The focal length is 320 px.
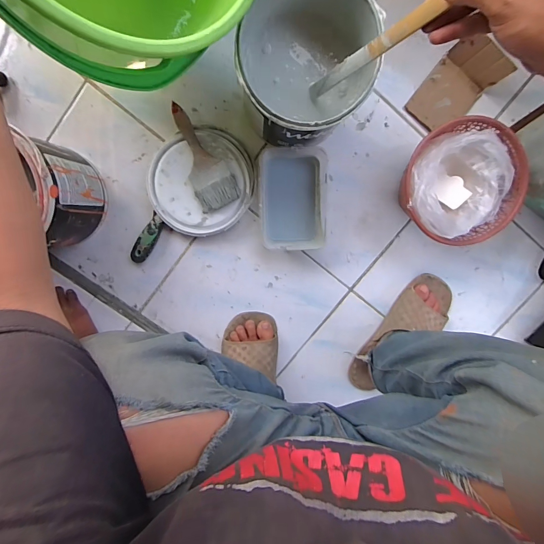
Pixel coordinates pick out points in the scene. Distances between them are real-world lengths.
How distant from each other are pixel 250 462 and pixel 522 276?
674 millimetres

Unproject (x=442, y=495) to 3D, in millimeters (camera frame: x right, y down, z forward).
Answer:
(125, 164, 233)

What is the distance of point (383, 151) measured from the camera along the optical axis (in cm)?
58.1

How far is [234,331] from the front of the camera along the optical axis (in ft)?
2.046

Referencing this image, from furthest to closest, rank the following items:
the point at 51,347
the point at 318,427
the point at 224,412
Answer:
the point at 318,427 > the point at 224,412 > the point at 51,347

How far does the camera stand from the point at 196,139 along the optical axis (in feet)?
1.770

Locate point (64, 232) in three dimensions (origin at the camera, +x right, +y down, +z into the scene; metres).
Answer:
(-0.323, -0.061, 0.497)

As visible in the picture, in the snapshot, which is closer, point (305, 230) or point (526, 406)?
point (526, 406)

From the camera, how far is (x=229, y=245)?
604 millimetres

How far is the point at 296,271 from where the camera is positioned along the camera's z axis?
622 millimetres

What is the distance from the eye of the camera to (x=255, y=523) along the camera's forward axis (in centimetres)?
19.6

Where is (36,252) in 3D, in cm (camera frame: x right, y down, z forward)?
(-17.5, -1.4, 23.7)

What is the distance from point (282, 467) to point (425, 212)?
0.425 metres

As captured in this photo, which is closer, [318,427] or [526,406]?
[526,406]

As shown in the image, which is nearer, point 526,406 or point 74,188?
point 526,406

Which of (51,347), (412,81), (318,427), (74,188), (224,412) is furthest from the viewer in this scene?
(412,81)

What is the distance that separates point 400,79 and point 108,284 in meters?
0.659

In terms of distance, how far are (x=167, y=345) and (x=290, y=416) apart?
8.09 inches

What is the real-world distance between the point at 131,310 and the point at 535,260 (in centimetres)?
80.0

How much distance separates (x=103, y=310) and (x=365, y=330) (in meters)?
0.508

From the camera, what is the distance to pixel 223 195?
548 millimetres

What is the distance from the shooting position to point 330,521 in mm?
234

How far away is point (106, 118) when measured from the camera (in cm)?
55.9
